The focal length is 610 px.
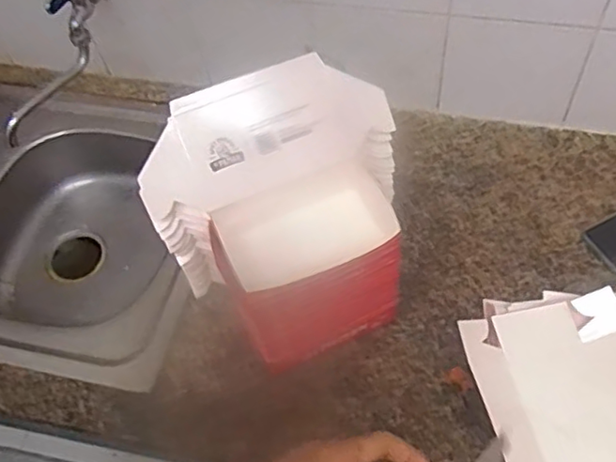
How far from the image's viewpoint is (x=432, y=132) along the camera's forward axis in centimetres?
100.7

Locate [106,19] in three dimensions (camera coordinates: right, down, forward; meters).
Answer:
(-0.345, -0.363, 1.052)

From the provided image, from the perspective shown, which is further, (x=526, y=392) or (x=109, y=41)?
(x=109, y=41)

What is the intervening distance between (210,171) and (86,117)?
561 millimetres

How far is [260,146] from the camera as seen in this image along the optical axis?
26.86 inches

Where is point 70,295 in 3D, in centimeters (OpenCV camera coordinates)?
(-41.2, 11.2, 106.9)

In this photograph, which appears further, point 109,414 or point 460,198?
point 460,198

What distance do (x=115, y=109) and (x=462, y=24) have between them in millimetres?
638

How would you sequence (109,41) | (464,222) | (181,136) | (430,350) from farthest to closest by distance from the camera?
(109,41), (464,222), (430,350), (181,136)

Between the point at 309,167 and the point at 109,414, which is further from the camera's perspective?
the point at 109,414

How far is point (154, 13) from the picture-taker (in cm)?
104.2

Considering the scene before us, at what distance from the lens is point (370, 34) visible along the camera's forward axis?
0.93 meters

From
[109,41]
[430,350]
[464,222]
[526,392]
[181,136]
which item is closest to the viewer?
[181,136]

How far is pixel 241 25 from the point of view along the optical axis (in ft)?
3.40

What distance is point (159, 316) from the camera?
898 millimetres

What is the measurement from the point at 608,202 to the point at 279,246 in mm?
517

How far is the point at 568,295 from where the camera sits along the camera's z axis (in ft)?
2.67

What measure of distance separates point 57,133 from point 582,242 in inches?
35.66

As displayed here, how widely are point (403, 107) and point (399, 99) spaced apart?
0.077 feet

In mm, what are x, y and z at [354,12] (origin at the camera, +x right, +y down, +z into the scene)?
(71, -332, 921)

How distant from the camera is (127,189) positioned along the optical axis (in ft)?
3.87

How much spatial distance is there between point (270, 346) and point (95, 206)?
593 mm

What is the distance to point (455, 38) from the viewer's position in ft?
2.92
